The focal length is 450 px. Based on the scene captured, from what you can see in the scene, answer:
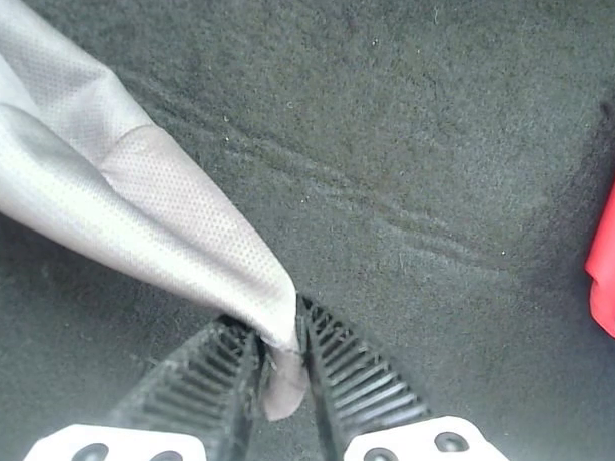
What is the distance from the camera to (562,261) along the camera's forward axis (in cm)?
20.0

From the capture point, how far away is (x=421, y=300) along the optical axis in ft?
0.624

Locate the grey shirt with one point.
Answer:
(140, 204)

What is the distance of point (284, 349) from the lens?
11.5 cm

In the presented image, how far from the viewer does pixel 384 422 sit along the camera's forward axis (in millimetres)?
84

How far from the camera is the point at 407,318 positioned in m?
0.190

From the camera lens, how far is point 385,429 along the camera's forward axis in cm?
8.2

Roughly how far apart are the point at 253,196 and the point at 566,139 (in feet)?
0.446

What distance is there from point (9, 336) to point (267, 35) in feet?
0.484

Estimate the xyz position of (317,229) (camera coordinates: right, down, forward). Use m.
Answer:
(0.004, 0.000, 0.182)

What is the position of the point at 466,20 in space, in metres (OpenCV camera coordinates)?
(0.065, -0.086, 0.187)

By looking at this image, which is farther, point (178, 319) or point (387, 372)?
point (178, 319)

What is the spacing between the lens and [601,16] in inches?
7.72

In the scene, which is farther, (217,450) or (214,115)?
(214,115)

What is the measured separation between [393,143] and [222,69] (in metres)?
0.073

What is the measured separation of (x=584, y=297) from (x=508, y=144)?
0.249 feet

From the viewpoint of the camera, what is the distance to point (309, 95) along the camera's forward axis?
7.04 inches

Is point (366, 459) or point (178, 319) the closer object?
point (366, 459)
